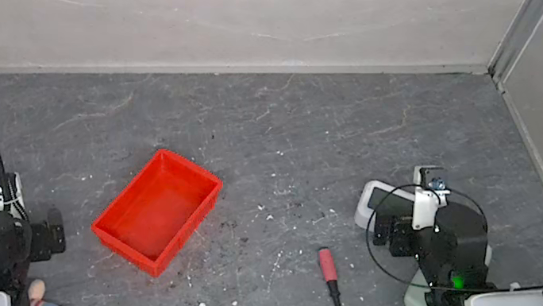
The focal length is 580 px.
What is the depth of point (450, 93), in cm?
120.8
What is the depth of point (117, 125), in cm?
115.1
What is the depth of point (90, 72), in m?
1.245
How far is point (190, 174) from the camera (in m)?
1.017
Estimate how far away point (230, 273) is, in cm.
94.4
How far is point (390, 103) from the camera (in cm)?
119.1
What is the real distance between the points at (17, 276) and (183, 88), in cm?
55.9
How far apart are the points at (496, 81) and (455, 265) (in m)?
0.694
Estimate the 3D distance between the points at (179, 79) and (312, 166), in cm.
33.9
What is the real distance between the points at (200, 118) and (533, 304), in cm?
69.1
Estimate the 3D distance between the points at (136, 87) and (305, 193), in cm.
41.7
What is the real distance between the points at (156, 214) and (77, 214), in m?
0.139
